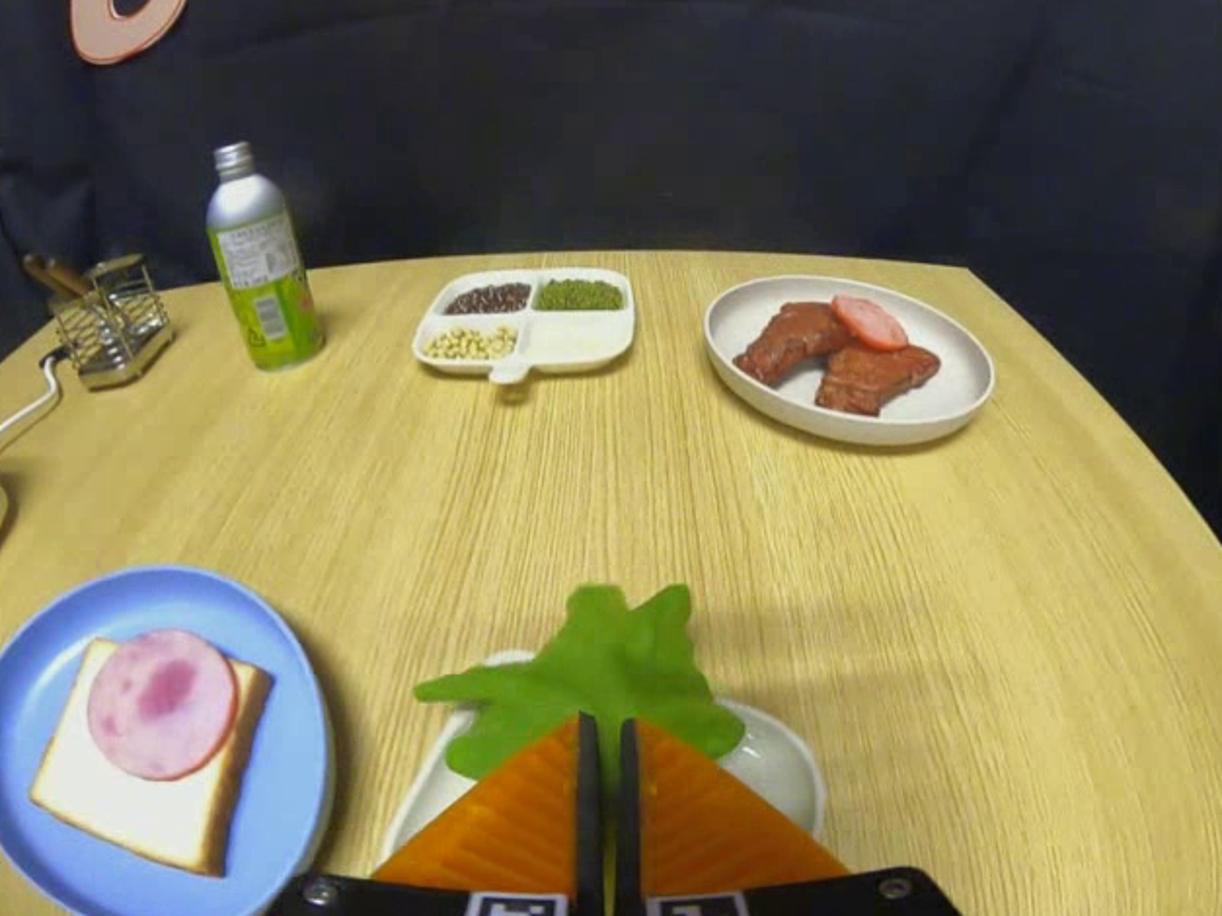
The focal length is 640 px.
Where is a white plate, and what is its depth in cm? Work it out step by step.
Position in the image: (572, 340)
Opposite edges: (415, 331), (635, 320)
Span in pixels = sqrt((635 - 415)^2 + (331 - 320)^2) = 220 px
True span ≈ 16.6 cm
Depth = focal length * true span / span in pixels = 640 * 16.6 / 220 = 48.3 cm
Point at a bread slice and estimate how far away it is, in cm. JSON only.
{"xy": [156, 817], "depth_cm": 15.5}
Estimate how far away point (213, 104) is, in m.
0.539
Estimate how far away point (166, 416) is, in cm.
40.4
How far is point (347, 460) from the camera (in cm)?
36.1
